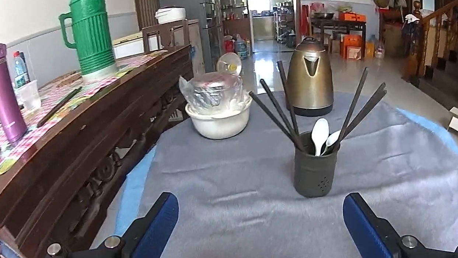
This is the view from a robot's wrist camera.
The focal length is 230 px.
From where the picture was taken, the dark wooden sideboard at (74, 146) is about 31.8 centimeters away.
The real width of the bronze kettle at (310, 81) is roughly 14.0 centimeters.
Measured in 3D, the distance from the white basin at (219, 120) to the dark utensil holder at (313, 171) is 28.0 centimeters.
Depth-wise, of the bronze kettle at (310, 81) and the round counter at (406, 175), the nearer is the round counter.
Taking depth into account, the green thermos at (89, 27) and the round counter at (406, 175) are 91.9 centimeters apart.
